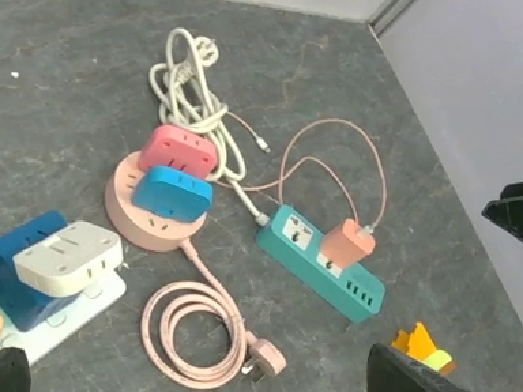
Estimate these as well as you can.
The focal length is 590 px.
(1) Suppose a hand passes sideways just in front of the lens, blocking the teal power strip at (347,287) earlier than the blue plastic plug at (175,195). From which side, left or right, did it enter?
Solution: right
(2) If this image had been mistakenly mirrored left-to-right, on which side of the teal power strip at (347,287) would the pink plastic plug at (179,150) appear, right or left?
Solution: right
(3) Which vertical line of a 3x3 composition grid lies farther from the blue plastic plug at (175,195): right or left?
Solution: right
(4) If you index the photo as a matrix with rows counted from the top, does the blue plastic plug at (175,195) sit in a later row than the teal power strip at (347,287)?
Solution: no
